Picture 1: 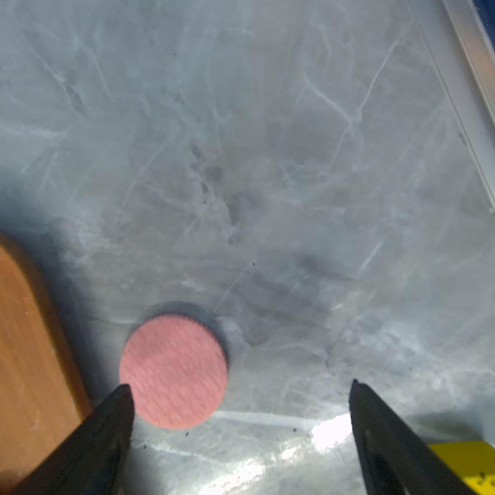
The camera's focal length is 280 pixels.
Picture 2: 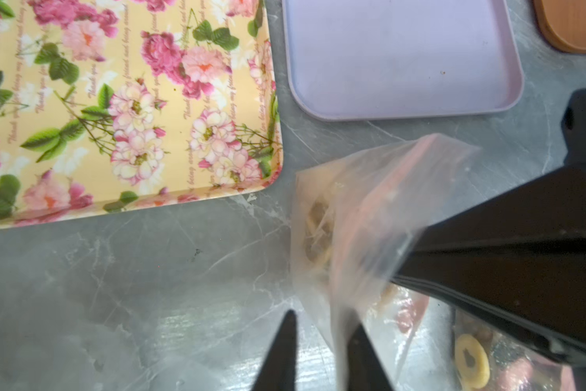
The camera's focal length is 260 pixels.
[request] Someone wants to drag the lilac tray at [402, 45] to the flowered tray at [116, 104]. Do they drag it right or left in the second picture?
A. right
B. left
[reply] B. left
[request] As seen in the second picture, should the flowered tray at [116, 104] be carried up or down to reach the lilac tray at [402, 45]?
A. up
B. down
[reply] A. up
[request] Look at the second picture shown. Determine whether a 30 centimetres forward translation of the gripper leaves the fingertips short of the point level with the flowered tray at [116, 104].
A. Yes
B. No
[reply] B. No
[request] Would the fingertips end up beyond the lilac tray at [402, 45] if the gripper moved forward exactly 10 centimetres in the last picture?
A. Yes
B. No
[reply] B. No
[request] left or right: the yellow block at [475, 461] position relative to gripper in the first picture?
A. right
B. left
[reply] A. right
